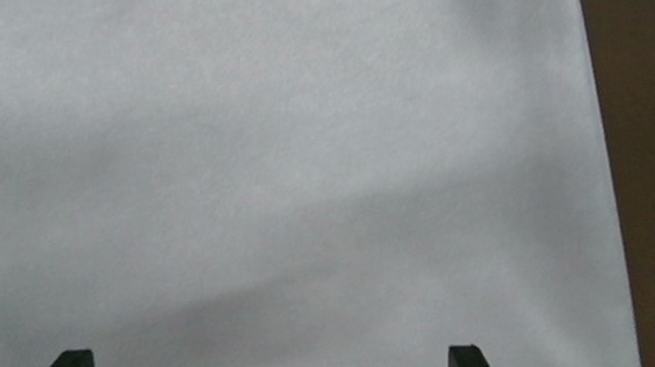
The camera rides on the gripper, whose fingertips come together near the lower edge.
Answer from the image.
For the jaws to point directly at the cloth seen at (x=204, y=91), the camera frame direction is up.
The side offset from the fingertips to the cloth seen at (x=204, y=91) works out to 30 millimeters to the left.
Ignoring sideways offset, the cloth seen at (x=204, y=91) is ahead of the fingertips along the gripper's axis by 77 millimeters.
